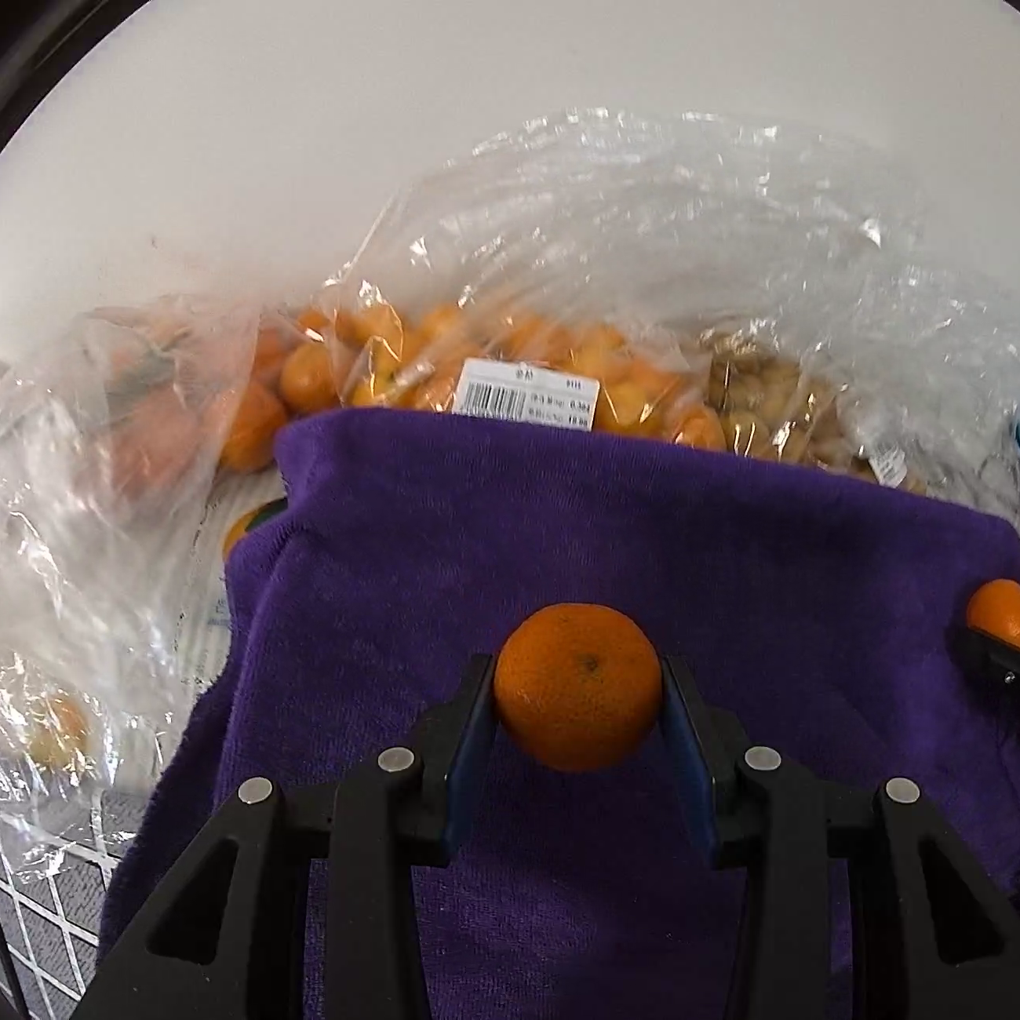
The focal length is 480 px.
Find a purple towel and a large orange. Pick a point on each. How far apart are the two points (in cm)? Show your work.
Purple towel: pixel (810, 596), depth ≈ 17.4 cm
Large orange: pixel (578, 692), depth ≈ 9.7 cm
Offset in the image plane ≈ 9.2 cm
Depth offset = 17.4 − 9.7 = 7.7 cm
Distance = √(offset in the image plane² + depth offset²) = √(9.2² + 7.7²) = 12.0 cm
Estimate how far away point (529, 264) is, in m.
0.18
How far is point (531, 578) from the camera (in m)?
0.16
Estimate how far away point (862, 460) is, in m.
0.19
